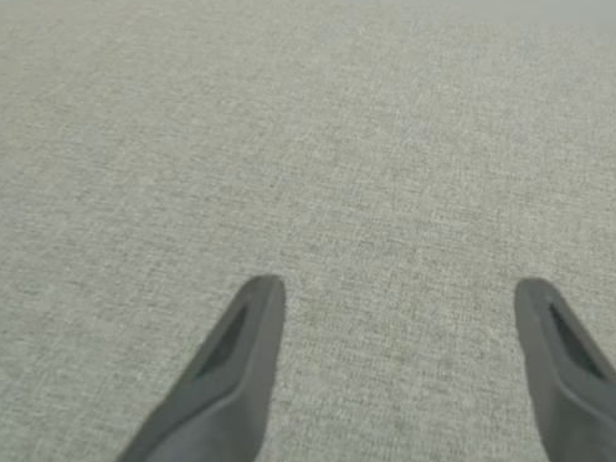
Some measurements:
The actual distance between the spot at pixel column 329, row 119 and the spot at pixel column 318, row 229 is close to 0.073 metres.
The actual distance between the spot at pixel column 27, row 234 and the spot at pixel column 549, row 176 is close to 0.190 metres.
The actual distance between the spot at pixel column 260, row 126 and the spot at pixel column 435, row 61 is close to 0.113 metres.
